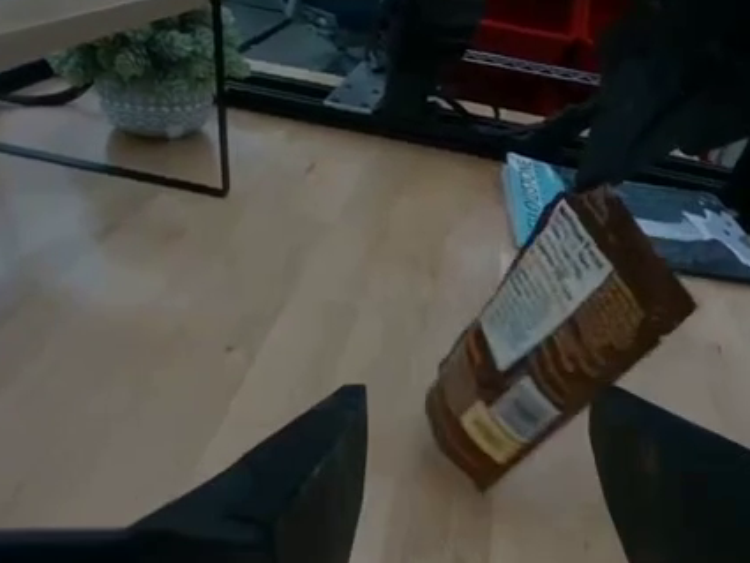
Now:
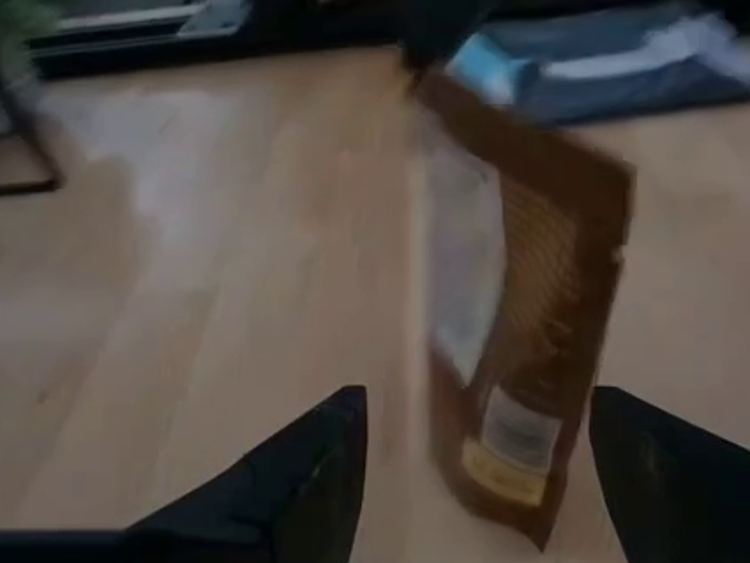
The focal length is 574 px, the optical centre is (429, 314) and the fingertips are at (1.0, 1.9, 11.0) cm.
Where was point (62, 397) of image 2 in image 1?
[243, 355]
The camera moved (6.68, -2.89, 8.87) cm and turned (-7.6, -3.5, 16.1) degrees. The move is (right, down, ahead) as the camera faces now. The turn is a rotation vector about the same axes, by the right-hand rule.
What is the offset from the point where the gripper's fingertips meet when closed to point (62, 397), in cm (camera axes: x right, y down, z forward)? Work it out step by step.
Same point in image 1: (243, 355)
Lens distortion: small
With the camera's turn undone = (243, 355) rotated by (7.6, 3.5, -16.1) degrees = (289, 324)
Parallax in x = 289 - 62 = 227 px
Pixels from centre = 289 - 429 = -140 px
Depth = (focal length · move right - pixels from centre · move ahead) / parallax = (574 · 6.68 - (-140) · 8.87) / 227 = (3834.32 - (-1241.8)) / 227 = 5076.12 / 227 = 22.4 cm
Right of the camera ≈ -14.6 cm
Down from the camera ≈ 3.3 cm
Offset = (right, down, depth) - fingertips = (-14.6, 3.3, 22.4) - (1.0, 1.9, 11.0) = (-15.6, 1.4, 11.4) cm
Is that point where the fingertips would close? no
